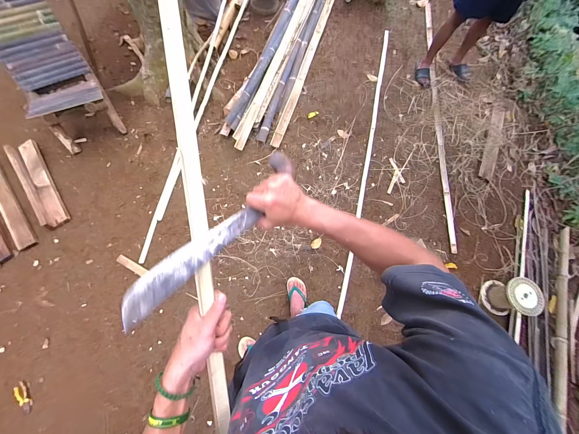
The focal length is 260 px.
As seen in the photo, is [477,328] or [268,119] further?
[268,119]

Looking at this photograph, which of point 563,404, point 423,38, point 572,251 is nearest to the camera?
point 563,404

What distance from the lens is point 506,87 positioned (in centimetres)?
210.9

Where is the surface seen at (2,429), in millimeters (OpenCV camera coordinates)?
(-1400, 1040, 1265)

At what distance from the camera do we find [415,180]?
1.74m

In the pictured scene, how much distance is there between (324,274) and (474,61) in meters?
2.24

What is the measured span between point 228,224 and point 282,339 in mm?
277

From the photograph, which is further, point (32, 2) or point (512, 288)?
point (32, 2)

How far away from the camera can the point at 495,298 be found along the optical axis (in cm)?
140.9

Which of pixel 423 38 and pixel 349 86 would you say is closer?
pixel 349 86

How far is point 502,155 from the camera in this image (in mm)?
1807

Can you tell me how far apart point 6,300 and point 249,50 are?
230.9cm

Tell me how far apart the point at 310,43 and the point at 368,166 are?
1.20 m

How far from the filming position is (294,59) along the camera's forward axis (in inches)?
80.14

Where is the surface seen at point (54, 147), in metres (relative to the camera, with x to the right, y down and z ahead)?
(-1.657, -0.487, 1.825)

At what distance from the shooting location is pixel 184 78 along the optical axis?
0.40 metres

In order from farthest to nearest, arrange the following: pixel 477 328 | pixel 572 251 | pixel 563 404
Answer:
1. pixel 572 251
2. pixel 563 404
3. pixel 477 328

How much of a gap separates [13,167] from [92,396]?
5.046 ft

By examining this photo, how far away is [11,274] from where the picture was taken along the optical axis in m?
1.52

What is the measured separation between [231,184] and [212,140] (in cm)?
40.9

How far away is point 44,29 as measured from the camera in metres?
1.55

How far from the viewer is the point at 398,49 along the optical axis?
86.95 inches

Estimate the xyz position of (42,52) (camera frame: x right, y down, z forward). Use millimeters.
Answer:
(-1511, -1008, 1586)
